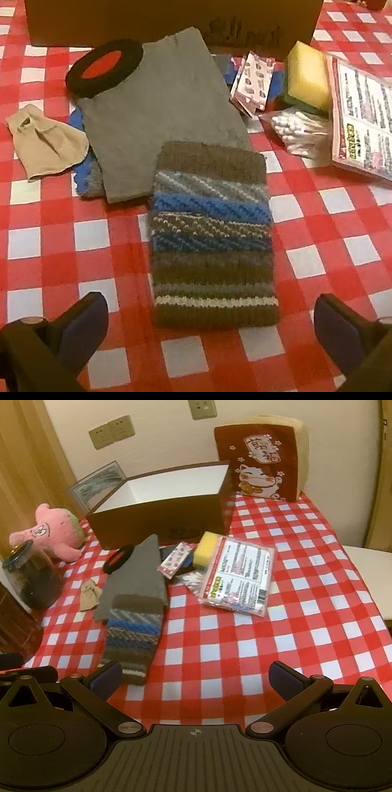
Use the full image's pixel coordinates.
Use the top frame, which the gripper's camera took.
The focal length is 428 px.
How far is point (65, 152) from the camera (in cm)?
36.2
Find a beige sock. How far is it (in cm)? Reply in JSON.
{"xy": [48, 137], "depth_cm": 35.7}
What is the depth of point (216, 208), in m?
0.327
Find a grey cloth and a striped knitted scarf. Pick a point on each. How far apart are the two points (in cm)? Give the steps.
Grey cloth: at (162, 114), depth ~ 38.1 cm
Striped knitted scarf: at (213, 233), depth ~ 32.5 cm
Difference across the image ~ 11.3 cm
Depth difference = 38.1 - 32.5 = 5.6 cm
Straight-line distance = sqrt(difference across the image**2 + depth difference**2) = sqrt(11.3**2 + 5.6**2) = 12.6 cm
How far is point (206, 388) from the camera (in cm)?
26.9
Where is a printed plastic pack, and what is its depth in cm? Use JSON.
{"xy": [375, 120], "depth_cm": 41.0}
